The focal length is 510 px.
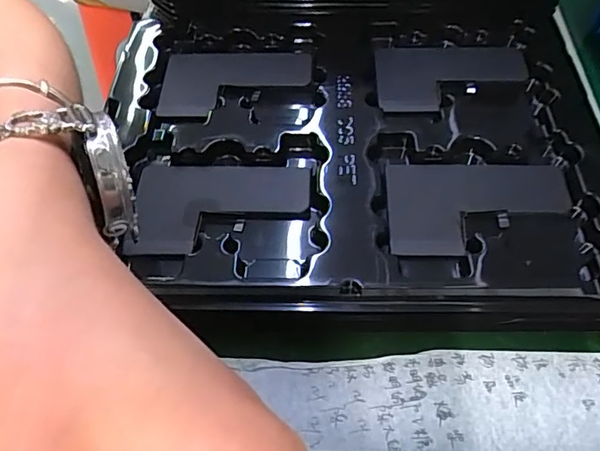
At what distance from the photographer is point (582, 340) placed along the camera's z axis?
0.260 m

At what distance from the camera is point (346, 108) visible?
303 mm

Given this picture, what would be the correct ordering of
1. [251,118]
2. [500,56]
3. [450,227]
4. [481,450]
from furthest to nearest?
[500,56] > [251,118] > [450,227] > [481,450]

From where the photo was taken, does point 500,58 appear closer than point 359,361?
No

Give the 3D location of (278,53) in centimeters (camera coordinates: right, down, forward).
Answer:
(-1.5, -11.6, 34.5)

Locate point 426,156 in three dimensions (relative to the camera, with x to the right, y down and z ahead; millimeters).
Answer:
(71, -38, 286)

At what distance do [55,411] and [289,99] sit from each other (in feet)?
0.840

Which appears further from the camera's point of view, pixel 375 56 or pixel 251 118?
pixel 375 56

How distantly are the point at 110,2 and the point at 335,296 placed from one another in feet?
2.746

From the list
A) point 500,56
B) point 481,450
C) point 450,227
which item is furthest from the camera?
point 500,56

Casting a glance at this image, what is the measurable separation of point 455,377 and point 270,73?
0.214 meters

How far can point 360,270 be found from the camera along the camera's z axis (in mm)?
240

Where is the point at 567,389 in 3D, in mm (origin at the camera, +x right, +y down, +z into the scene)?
(130, 79, 248)

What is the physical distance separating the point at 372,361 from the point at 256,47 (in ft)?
0.722

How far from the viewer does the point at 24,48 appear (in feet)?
0.745

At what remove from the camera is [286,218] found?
27.6 centimetres

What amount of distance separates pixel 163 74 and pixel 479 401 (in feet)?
0.888

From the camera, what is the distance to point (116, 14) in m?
0.913

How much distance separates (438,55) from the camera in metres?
0.342

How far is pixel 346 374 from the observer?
0.837 ft

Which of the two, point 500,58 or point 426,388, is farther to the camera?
point 500,58

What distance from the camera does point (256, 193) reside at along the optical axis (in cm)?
27.9

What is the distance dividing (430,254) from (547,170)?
0.088 m
